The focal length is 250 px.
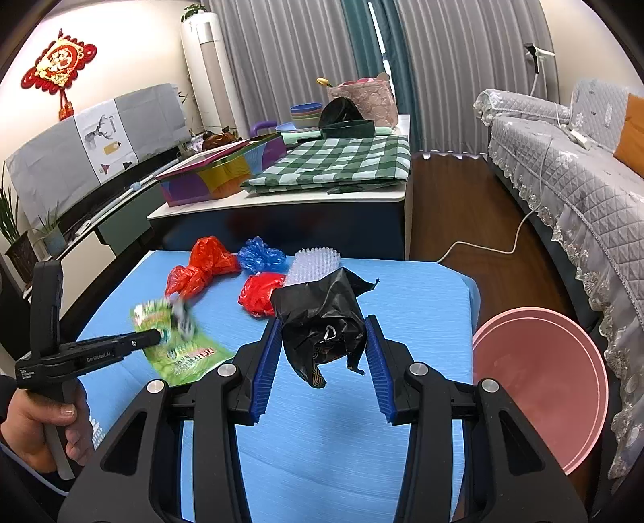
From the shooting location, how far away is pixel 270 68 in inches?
66.05

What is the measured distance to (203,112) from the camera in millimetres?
1641

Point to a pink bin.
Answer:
(539,382)

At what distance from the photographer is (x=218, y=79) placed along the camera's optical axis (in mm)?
1482

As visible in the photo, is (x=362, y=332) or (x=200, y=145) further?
(x=200, y=145)

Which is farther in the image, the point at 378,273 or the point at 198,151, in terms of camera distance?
the point at 198,151

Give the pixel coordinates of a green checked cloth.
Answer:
[334, 165]

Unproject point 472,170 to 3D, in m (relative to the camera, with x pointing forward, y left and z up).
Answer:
(1.402, -1.049, 0.655)

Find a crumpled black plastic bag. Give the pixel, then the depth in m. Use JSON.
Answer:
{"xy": [322, 318], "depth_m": 0.113}

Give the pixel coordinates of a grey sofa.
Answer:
(564, 169)

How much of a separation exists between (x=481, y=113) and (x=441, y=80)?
1.771ft

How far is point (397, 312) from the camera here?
0.912ft

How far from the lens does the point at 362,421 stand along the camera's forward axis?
0.19 m

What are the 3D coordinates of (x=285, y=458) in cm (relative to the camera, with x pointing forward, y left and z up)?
(17.0, 3.2, -17.3)

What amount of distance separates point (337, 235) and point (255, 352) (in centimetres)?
28.0

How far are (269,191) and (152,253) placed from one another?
1.318ft

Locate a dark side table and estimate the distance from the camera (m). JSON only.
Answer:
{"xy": [282, 201], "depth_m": 0.349}

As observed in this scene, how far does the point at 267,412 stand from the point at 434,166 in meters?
1.80

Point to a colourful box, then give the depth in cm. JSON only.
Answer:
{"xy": [217, 177], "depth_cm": 40.6}

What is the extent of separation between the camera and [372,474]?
14.6cm

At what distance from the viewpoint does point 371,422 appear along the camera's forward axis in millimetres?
185

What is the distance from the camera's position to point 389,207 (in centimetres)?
30.3

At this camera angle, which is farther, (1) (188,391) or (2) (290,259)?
(2) (290,259)
